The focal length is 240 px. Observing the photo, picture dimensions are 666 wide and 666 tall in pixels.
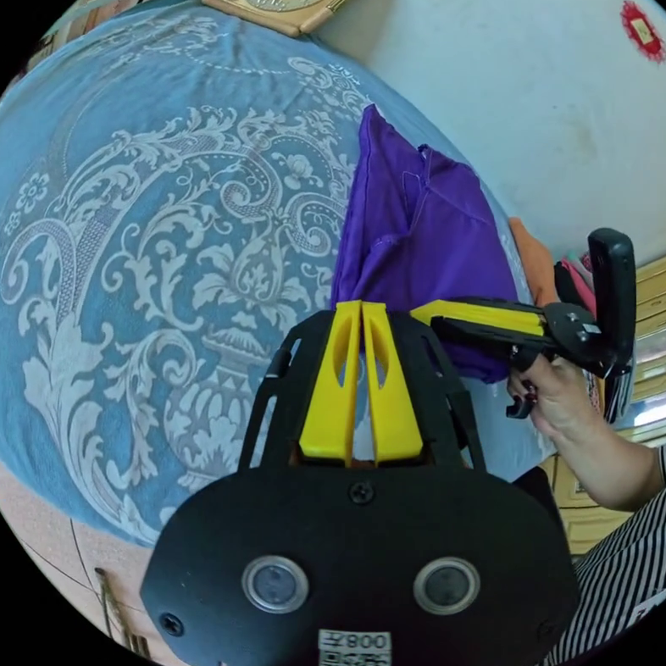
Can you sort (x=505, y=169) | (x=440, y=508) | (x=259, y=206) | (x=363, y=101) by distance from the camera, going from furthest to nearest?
(x=505, y=169) > (x=363, y=101) > (x=259, y=206) > (x=440, y=508)

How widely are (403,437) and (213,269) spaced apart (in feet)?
0.609

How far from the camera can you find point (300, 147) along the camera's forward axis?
0.268 m

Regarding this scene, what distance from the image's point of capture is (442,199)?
35.3 cm

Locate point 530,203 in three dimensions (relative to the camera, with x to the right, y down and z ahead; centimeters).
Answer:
(102.0, -66.3, 84.6)

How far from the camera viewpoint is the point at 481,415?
0.344 metres

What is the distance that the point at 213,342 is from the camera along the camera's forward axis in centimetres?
16.9

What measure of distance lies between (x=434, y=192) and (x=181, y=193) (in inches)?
15.15

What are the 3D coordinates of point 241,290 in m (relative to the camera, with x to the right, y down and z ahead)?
(-0.077, -0.034, 0.190)

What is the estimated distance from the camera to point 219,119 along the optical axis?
20.4 centimetres

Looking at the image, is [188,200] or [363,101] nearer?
[188,200]

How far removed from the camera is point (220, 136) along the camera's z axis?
204mm

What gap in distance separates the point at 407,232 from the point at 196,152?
28.1cm

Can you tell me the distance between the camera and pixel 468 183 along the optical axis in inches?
16.40

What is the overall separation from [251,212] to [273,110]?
215 mm

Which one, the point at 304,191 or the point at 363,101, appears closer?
the point at 304,191

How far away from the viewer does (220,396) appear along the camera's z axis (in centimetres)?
16.2

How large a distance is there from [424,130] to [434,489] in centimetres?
91.2

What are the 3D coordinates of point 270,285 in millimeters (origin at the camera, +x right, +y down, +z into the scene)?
(-56, -42, 206)

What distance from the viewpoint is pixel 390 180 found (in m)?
0.304

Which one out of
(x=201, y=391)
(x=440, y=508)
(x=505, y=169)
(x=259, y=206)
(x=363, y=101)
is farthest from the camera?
(x=505, y=169)

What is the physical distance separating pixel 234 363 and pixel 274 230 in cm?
13.5

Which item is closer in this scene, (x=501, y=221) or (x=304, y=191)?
(x=304, y=191)
